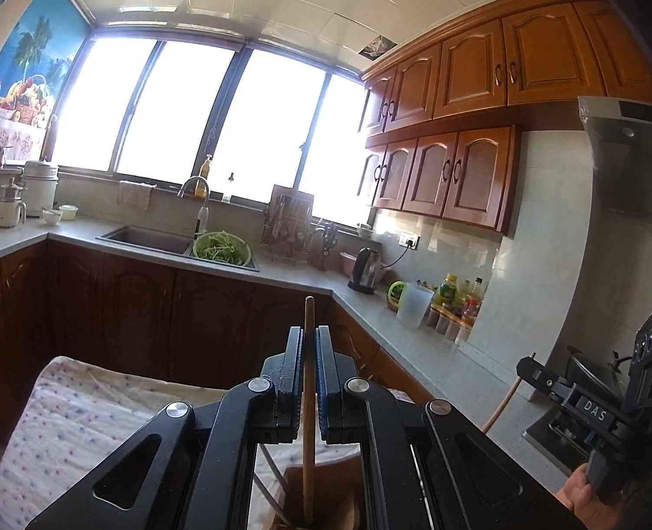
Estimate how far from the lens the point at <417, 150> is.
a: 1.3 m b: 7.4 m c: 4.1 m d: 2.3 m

a

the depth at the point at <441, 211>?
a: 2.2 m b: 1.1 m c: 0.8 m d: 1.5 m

b

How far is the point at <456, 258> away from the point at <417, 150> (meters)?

0.6 m

